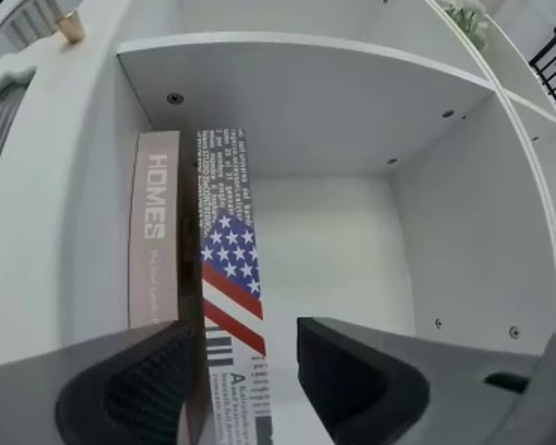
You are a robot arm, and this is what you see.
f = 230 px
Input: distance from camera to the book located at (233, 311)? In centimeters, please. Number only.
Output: 13.0
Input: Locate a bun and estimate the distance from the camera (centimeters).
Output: Not in this picture
